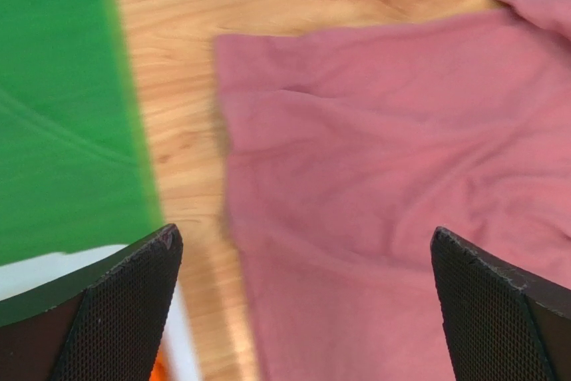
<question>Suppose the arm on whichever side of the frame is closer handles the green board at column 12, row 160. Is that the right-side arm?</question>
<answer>no</answer>
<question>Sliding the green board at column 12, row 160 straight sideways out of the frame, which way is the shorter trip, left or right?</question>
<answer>left</answer>
